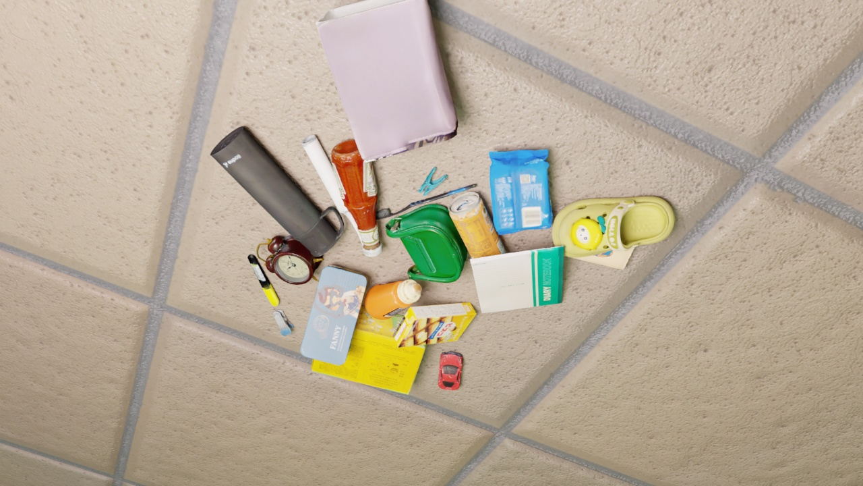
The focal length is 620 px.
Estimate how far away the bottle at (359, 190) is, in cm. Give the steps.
Edges: (345, 140), (379, 254)
Real span parallel to the image plane ≈ 19.4 cm
Span in the image = √((379 - 345)² + (254 - 140)²) = 119 px
Distance from the camera = focal length × real span / span in the image = 620 × 19.4 / 119 = 101.1 cm
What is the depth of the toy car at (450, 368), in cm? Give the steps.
Edges: (452, 351), (448, 389)
Real span parallel to the image plane ≈ 8.0 cm
Span in the image = √((452 - 448)² + (389 - 351)²) = 38 px
Distance from the camera = focal length × real span / span in the image = 620 × 8.0 / 38 = 130.5 cm
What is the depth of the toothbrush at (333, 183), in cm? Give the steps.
Edges: (307, 137), (357, 230)
Real span parallel to the image plane ≈ 17.7 cm
Span in the image = √((357 - 307)² + (230 - 137)²) = 106 px
Distance from the camera = focal length × real span / span in the image = 620 × 17.7 / 106 = 103.5 cm
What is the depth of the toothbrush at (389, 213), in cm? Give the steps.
Edges: (376, 215), (476, 186)
Real span parallel to the image plane ≈ 17.4 cm
Span in the image = √((476 - 376)² + (215 - 186)²) = 104 px
Distance from the camera = focal length × real span / span in the image = 620 × 17.4 / 104 = 103.7 cm
